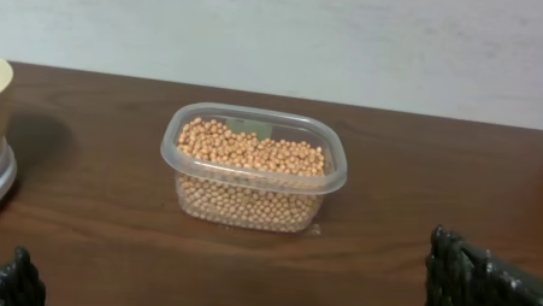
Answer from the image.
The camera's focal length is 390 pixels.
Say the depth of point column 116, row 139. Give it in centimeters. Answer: 43.8 centimeters
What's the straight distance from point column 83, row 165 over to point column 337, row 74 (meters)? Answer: 0.389 meters
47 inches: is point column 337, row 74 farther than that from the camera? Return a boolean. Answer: false
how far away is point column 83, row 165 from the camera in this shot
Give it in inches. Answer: 15.2 inches
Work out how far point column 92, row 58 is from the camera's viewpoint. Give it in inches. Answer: 22.4 inches
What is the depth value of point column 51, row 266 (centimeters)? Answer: 27.8 centimeters
